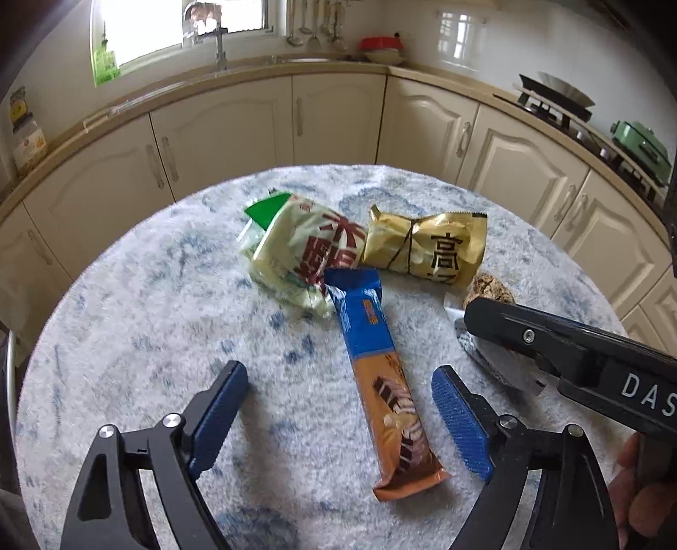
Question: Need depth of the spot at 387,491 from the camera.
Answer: 3.3 in from the camera.

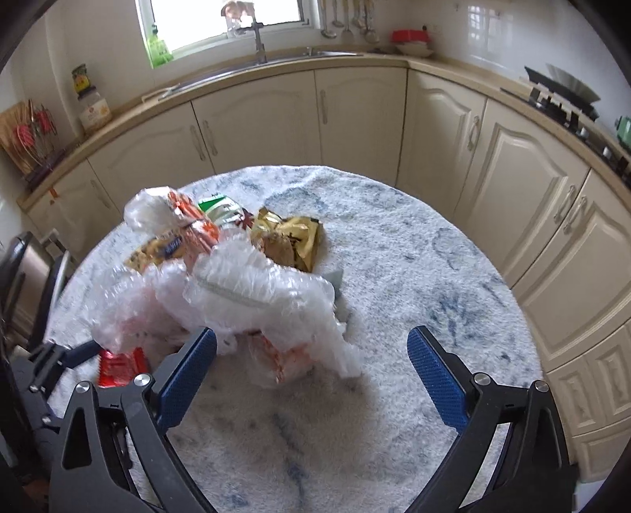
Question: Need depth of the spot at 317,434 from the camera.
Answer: 4.8 in from the camera.

